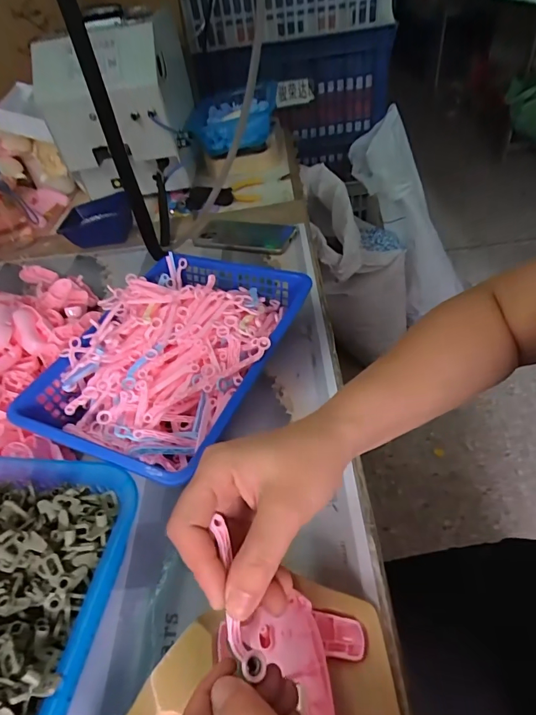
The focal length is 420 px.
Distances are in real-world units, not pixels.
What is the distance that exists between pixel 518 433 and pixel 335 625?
106.4 cm

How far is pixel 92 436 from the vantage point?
42.8 centimetres

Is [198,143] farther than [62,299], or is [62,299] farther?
[198,143]

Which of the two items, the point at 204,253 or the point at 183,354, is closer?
the point at 183,354

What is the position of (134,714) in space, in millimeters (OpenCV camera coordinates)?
(-77, 207, 245)

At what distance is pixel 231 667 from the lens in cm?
20.9

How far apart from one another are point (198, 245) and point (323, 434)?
51.3 centimetres

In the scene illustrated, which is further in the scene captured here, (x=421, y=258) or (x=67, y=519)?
(x=421, y=258)

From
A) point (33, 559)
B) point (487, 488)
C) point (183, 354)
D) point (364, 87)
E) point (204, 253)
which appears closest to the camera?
point (33, 559)

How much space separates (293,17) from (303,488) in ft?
3.827

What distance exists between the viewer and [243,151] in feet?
2.751

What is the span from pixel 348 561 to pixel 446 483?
85.9cm

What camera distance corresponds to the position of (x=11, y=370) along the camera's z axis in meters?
0.474

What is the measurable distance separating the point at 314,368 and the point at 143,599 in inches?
10.71

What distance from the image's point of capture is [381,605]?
11.93 inches

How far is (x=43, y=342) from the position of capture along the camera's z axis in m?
0.489

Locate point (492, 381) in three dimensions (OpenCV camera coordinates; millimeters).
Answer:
(179, 19, 337)

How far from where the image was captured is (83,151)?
2.418ft

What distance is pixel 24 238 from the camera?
80.4 centimetres

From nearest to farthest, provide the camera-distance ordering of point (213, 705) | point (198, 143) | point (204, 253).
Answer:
1. point (213, 705)
2. point (204, 253)
3. point (198, 143)

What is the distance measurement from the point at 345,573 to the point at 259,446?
0.497 feet

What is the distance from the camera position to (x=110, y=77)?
2.095 ft

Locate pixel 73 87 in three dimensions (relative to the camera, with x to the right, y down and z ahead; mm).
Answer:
(-292, -405, 632)
